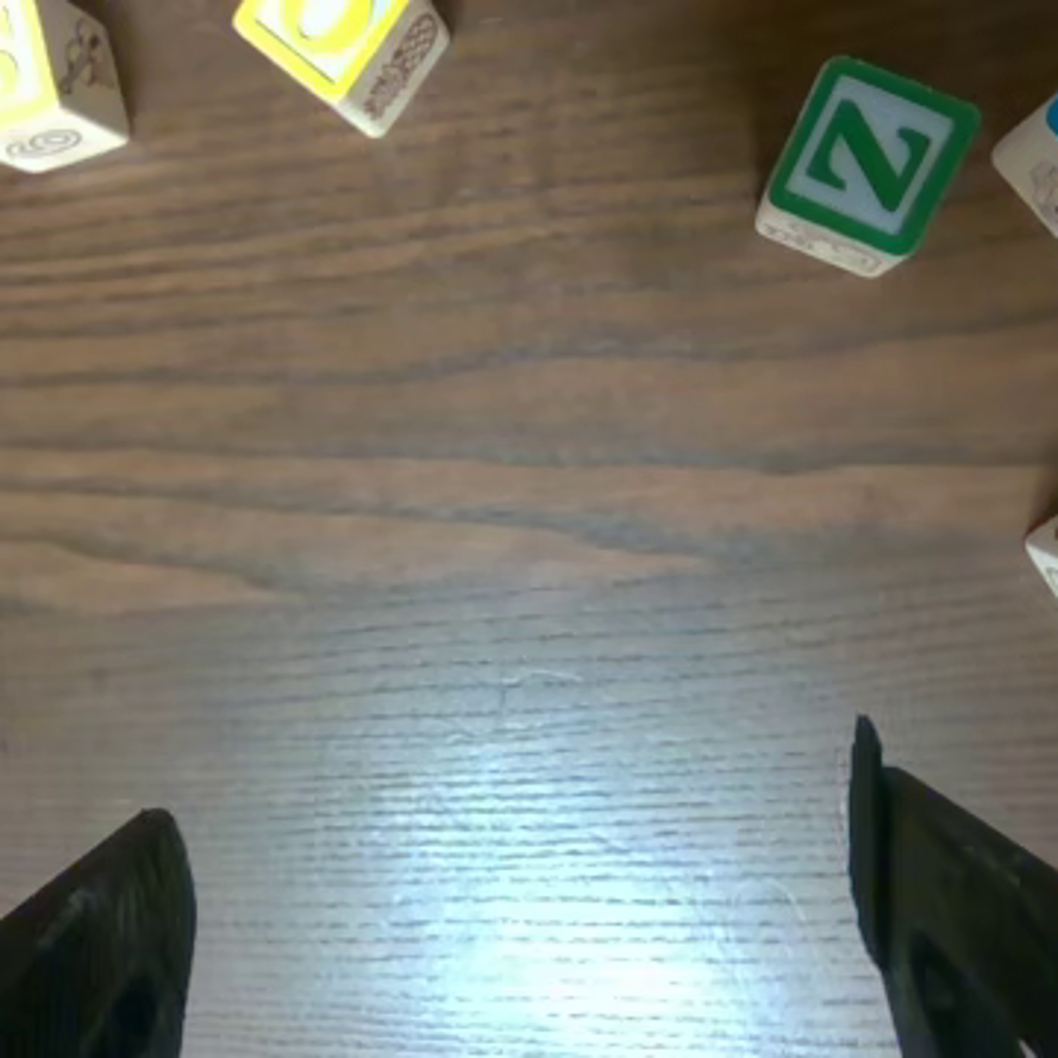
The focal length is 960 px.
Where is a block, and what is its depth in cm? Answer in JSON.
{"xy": [871, 160], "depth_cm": 17.7}
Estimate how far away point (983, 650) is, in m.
0.213
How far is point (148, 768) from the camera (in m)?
0.257
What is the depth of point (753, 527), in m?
0.219
